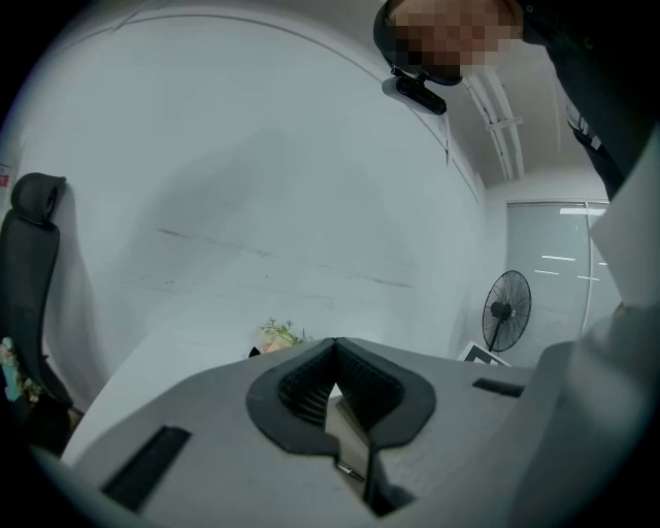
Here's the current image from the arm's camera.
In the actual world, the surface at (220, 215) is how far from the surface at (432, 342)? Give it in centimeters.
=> 146.6 centimeters
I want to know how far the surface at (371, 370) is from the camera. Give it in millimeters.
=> 70 millimeters
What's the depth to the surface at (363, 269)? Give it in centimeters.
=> 61.6 centimeters
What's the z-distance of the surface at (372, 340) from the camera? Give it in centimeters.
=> 67.9 centimeters
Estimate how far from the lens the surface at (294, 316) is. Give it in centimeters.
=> 49.7 centimeters
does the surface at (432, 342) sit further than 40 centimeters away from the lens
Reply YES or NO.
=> YES
